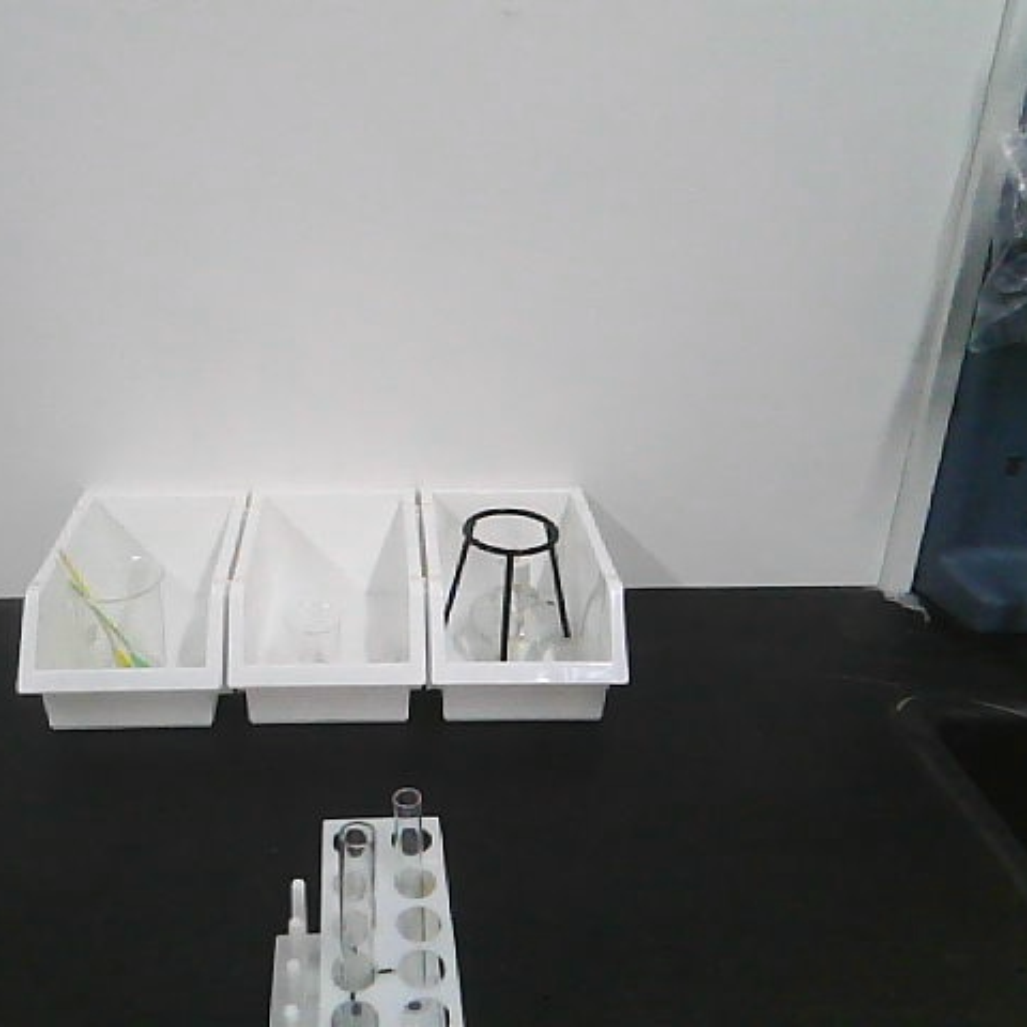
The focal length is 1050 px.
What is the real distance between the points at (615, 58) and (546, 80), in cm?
5.7
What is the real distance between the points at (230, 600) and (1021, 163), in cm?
72.0
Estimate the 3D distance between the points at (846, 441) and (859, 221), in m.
0.208
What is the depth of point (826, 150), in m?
0.892
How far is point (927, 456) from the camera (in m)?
0.987
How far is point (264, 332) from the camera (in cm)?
93.6
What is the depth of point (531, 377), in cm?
95.8
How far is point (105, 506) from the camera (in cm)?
98.6
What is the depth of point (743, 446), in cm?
99.4
